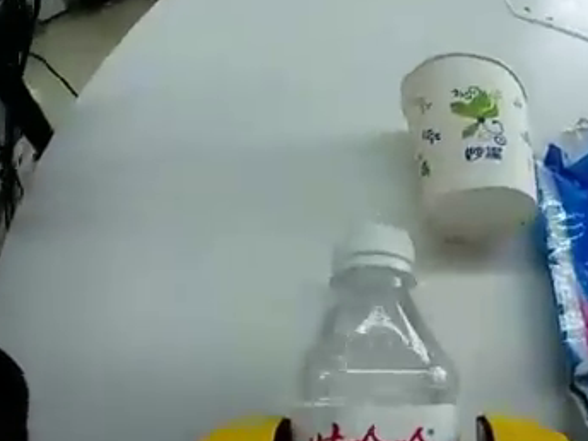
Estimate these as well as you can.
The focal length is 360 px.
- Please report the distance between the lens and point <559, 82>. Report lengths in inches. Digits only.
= 10
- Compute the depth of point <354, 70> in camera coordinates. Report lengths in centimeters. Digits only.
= 25
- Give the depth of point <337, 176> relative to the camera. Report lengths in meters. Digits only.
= 0.20
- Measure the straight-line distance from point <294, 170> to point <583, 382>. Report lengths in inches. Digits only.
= 7
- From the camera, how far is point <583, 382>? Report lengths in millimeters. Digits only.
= 109
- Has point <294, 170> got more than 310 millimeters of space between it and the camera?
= no
